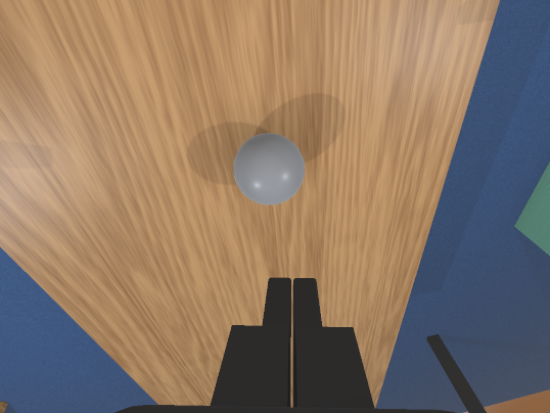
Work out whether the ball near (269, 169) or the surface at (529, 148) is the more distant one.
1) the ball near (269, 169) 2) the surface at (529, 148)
2
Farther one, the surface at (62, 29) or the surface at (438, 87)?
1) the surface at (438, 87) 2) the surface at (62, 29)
1
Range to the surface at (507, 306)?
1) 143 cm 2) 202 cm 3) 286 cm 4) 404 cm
2
